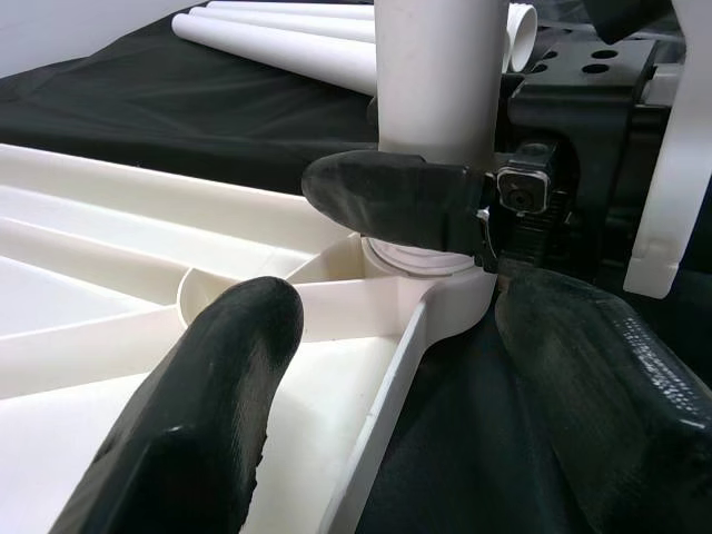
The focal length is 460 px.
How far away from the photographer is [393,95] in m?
0.124

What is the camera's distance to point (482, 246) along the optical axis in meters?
0.114

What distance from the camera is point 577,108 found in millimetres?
102

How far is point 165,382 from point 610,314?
0.217ft

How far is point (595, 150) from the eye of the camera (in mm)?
104

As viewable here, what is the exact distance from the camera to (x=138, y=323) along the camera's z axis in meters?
0.162

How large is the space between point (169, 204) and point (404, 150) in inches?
5.82

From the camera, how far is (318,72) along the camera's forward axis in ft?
1.141

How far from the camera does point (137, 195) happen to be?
23.7 cm

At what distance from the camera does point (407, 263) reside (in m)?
0.152

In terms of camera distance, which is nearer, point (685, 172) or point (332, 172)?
point (685, 172)

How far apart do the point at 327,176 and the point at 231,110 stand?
10.06 inches

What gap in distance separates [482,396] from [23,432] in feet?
0.517

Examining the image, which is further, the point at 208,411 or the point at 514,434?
the point at 514,434

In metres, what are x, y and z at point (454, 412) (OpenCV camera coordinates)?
(0.031, 0.049, 0.151)

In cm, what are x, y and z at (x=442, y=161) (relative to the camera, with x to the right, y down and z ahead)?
(2.3, -2.9, 12.7)

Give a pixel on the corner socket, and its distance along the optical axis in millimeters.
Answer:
(428, 267), 149 millimeters
